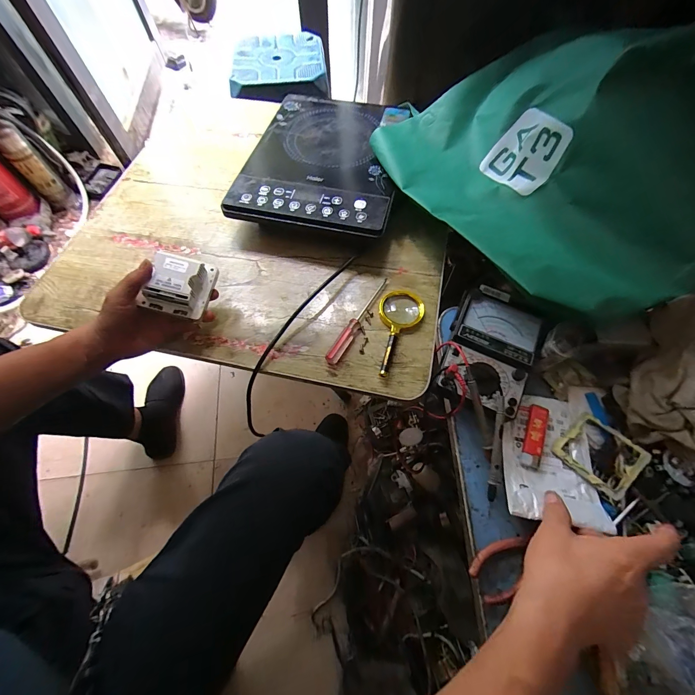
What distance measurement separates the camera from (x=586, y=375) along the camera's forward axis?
48.1 centimetres

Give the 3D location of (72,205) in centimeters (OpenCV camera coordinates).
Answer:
(-105.8, -54.5, 123.1)

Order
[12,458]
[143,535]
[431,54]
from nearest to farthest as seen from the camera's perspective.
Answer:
1. [12,458]
2. [143,535]
3. [431,54]

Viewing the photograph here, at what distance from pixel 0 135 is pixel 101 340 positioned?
46.12 inches

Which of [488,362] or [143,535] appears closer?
[488,362]

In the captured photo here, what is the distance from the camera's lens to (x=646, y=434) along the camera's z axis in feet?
1.342

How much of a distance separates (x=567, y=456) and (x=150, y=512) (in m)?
0.939

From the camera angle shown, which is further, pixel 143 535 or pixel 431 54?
pixel 431 54

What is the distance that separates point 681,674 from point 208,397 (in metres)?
0.988

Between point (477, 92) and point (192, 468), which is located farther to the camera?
point (192, 468)

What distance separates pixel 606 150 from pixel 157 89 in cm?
202.5

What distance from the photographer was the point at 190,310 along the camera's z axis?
443mm

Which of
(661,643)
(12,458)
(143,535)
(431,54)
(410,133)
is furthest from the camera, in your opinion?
(431,54)

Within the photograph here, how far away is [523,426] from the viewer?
1.435 ft

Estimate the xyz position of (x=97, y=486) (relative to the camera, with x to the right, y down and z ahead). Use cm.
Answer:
(-65.7, 36.5, 84.1)

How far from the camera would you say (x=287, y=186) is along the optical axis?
1.784ft

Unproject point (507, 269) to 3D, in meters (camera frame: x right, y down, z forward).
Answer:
(0.212, -0.103, 0.423)

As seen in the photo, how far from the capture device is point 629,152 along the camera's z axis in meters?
0.431

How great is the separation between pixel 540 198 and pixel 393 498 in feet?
2.146

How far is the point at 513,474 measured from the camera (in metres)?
0.409

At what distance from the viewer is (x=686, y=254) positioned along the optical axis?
0.407 metres

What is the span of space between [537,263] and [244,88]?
2.776 ft

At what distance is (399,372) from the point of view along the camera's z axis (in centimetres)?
46.4
